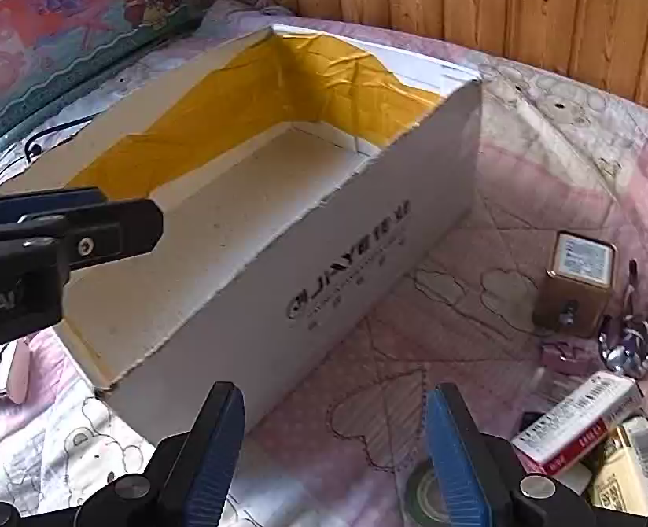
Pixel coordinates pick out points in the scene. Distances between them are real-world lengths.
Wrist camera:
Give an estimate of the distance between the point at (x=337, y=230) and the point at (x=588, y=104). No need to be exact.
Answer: 410 millimetres
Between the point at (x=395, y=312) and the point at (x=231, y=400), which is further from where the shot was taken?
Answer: the point at (x=395, y=312)
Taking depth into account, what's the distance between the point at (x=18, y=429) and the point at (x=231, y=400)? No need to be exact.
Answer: 285 millimetres
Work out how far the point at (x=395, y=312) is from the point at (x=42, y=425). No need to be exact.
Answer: 269 millimetres
